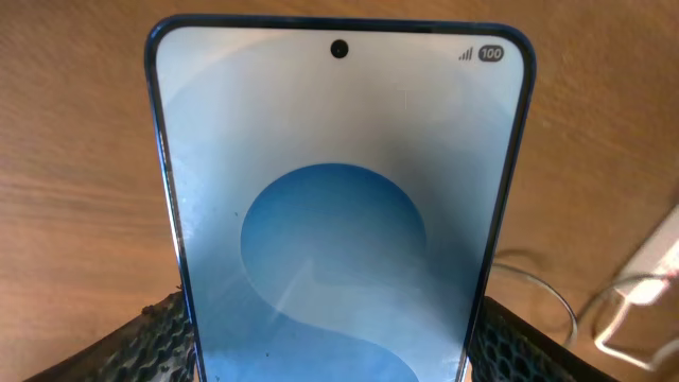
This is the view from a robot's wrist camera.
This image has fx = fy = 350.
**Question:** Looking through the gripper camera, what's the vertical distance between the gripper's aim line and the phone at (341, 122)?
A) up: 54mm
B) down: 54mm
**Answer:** A) up: 54mm

